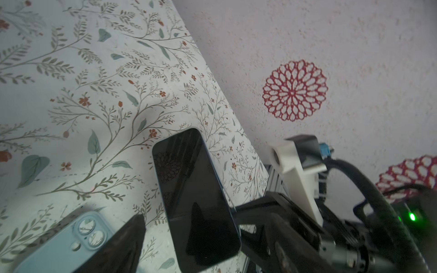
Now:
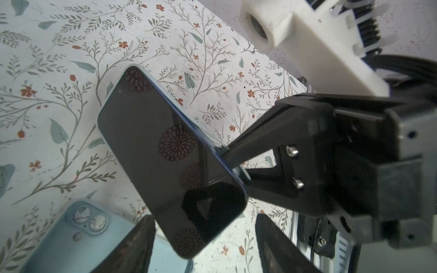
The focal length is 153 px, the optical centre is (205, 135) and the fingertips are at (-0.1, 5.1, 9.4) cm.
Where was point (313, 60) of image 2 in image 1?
[295, 187]
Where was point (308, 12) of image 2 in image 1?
[300, 169]
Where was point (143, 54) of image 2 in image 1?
[173, 106]
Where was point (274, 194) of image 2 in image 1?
[253, 252]
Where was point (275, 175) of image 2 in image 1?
[255, 240]
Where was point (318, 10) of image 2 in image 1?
[305, 172]
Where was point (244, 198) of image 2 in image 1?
[239, 246]
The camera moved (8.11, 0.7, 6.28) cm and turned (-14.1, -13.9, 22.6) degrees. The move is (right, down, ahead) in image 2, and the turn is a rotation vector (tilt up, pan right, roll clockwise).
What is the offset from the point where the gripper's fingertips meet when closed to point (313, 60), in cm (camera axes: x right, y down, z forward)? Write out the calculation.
In image 1: (295, 187)
Lens distortion: small, but non-square pixels can throw off triangulation
Estimated depth ≈ 8.9 cm
Right of the camera ≈ 6.3 cm
Down from the camera ≈ -4.1 cm
Offset = (right, down, depth) − fingertips = (6.3, -4.1, 8.9) − (-0.1, 5.1, 9.4) = (6.4, -9.2, -0.5) cm
Would the fingertips close on that exact spot? no
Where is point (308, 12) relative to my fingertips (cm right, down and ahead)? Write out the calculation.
In image 1: (300, 169)
Lens distortion: small, but non-square pixels can throw off triangulation
Estimated depth ≈ 7.7 cm
Right of the camera ≈ 5.2 cm
Down from the camera ≈ -5.8 cm
Offset = (right, down, depth) − fingertips = (5.2, -5.8, 7.7) − (-0.1, 5.1, 9.4) = (5.3, -10.9, -1.7) cm
Would the fingertips close on that exact spot? no
